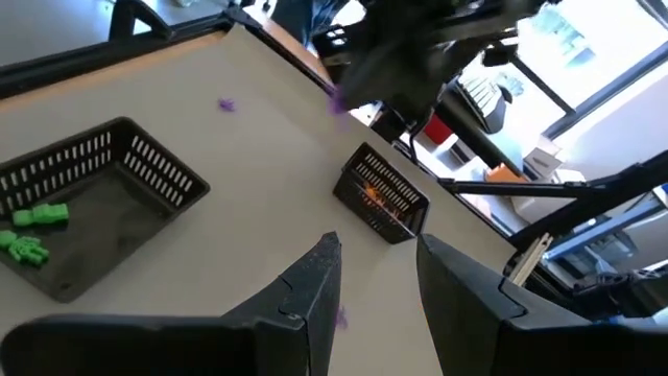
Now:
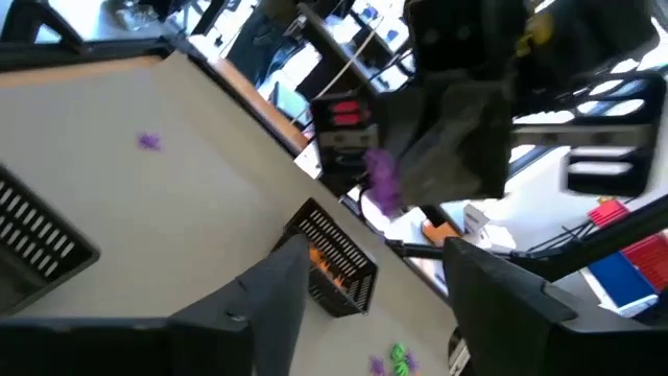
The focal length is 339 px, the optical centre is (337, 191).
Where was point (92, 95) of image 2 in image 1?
[179, 71]
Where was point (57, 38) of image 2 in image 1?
[149, 27]
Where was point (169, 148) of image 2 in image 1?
[242, 110]
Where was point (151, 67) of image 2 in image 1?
[219, 41]
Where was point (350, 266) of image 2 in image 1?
[403, 202]
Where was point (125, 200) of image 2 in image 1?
[216, 152]
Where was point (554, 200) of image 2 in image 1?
[642, 133]
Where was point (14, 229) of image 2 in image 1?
[153, 173]
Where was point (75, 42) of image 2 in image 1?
[162, 28]
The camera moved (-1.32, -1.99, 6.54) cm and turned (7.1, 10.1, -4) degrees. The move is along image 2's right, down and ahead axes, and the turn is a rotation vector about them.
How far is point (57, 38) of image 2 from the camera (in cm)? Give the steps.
Same point in image 1: (149, 27)
Lens distortion: small
Corrected for the turn = (149, 27) rotated by (-7.1, -10.1, 4) degrees = (87, 45)
Parallax in x = 87 - 57 = 30 px
Pixels from centre = 87 - 337 = -250 px
Depth = (focal length * move right - pixels from centre * move ahead) / parallax = (339 * (-1.32) - (-250) * 6.54) / 30 = (-447.48 - (-1635)) / 30 = 1187.52 / 30 = 39.6 cm
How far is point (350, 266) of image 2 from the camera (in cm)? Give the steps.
Same point in image 1: (403, 202)
Lens distortion: small
Corrected for the turn = (403, 202) rotated by (-7.1, -10.1, 4) degrees = (340, 246)
Parallax in y = 246 - 266 = -20 px
Pixels from centre = 246 - 191 = 55 px
Depth = (focal length * move down - pixels from centre * move ahead) / parallax = (339 * (-1.99) - 55 * 6.54) / (-20) = (-674.61 - 359.7) / (-20) = -1034.31 / (-20) = 51.7 cm
